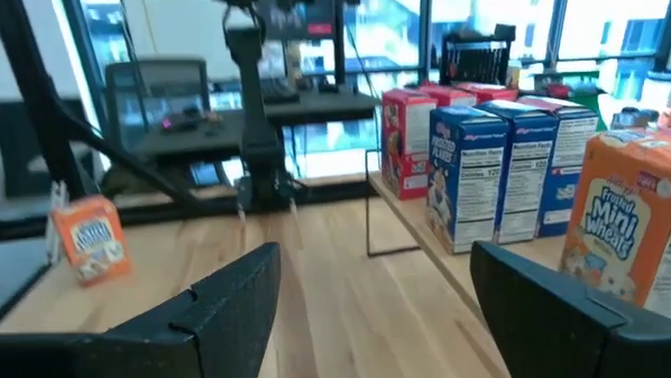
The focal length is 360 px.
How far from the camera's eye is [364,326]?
45.5 centimetres

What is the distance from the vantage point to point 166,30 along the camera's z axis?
2.737 m

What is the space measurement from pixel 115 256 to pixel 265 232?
24.7cm

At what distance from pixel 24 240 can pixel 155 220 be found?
0.238m

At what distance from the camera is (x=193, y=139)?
3.780 feet

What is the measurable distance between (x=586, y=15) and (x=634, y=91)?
1169 millimetres

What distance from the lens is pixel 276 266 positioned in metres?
0.102

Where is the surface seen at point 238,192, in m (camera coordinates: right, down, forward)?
(-0.220, 0.008, 0.833)

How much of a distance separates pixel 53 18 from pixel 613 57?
547.4 centimetres

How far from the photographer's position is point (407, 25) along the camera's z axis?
11.457 ft

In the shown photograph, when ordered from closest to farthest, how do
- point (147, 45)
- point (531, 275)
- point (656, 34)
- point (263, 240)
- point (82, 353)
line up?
1. point (82, 353)
2. point (531, 275)
3. point (263, 240)
4. point (147, 45)
5. point (656, 34)

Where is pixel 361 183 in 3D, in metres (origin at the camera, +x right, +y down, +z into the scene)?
(0.064, -0.013, 0.872)

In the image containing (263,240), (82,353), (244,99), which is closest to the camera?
(82,353)

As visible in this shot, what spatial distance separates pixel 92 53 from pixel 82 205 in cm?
342.7

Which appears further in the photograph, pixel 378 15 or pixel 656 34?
pixel 656 34

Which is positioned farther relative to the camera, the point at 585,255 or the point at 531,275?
the point at 585,255

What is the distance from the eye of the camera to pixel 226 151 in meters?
1.108

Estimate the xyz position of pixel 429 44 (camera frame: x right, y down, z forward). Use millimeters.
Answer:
(929, -1431, 3577)

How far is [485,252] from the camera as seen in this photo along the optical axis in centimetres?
9.5

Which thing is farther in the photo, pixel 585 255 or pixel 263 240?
pixel 263 240

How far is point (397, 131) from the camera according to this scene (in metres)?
0.433

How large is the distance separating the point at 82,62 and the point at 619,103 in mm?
5626

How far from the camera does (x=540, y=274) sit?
0.079 m
